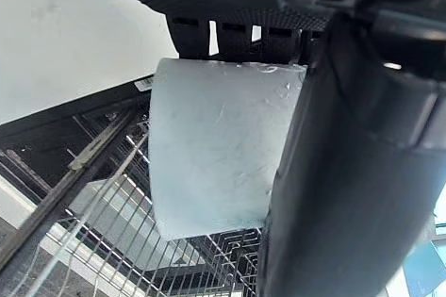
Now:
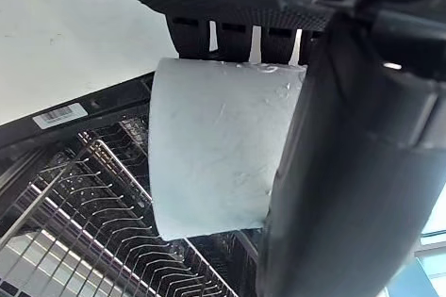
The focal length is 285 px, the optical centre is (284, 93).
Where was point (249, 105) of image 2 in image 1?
moved
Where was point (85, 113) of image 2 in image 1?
hidden
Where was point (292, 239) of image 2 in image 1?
on the gripper
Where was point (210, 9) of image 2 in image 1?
on the gripper
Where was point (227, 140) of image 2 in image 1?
moved
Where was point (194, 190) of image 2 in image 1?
moved
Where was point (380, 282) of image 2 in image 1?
on the gripper
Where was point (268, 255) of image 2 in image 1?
on the gripper
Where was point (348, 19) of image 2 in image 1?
on the gripper
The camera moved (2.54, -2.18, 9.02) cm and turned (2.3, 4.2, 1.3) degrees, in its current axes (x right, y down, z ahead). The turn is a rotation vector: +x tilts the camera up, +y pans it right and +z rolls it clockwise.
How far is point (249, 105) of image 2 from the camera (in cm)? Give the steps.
In image 1: it moved, so can't triangulate
Estimated depth ~ 10.1 cm
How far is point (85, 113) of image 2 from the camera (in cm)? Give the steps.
In image 1: hidden, so can't triangulate
Estimated depth ~ 24.7 cm
